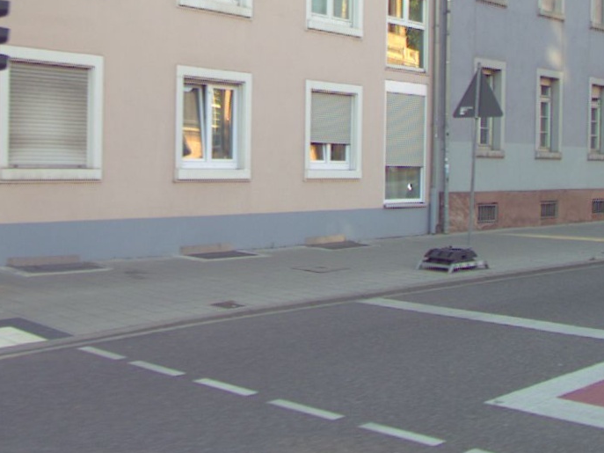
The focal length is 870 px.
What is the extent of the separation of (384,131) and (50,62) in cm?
798

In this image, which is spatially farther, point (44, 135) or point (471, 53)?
point (471, 53)

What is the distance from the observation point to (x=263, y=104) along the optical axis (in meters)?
14.9

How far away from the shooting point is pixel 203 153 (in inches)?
551

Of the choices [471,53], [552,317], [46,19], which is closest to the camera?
[552,317]

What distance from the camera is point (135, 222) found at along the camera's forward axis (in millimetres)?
12800

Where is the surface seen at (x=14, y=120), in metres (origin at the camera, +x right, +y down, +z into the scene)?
(-3.80, -1.34, 11.12)

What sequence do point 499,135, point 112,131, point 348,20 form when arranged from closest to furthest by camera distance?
point 112,131 → point 348,20 → point 499,135

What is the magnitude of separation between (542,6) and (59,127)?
14.5 meters

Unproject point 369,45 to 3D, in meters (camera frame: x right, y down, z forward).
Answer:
(1.25, -3.36, 17.21)

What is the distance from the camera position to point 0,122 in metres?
10.8

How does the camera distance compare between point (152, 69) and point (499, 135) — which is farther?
point (499, 135)

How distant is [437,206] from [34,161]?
10045 millimetres

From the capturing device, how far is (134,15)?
12505 millimetres

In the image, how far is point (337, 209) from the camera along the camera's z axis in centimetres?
1668

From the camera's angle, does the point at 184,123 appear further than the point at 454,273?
Yes

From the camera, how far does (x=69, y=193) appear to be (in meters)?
11.8

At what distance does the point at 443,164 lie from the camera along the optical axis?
19471 mm

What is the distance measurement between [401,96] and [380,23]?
1520 mm

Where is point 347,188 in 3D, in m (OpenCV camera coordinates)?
(0.80, -0.69, 16.92)

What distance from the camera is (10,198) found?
11.1 m

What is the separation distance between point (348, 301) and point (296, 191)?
19.6 ft

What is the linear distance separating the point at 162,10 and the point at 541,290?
643 cm
